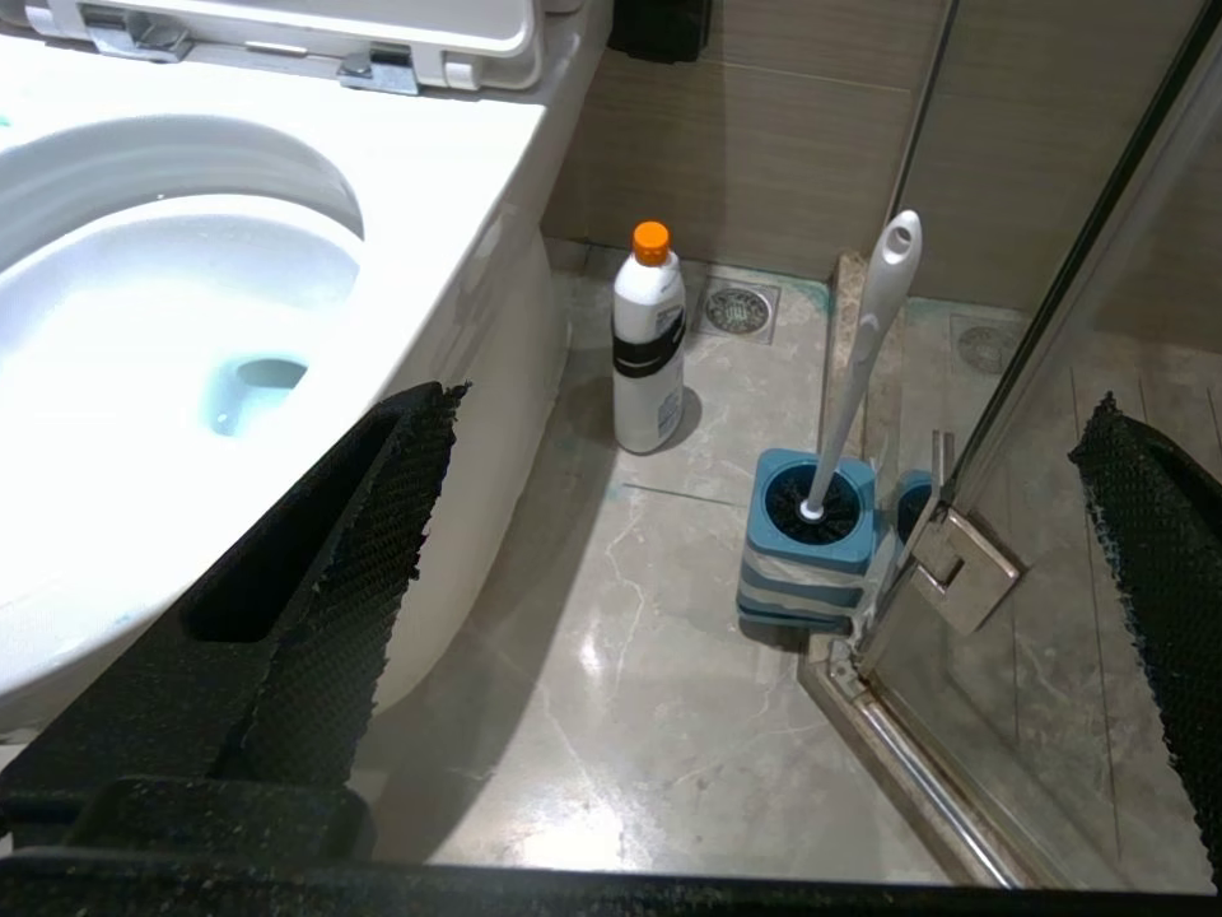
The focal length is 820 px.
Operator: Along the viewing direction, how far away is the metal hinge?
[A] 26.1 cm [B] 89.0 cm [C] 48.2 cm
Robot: C
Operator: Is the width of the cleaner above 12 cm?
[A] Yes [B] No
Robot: B
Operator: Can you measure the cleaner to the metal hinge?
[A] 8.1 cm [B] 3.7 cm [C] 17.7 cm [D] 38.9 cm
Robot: D
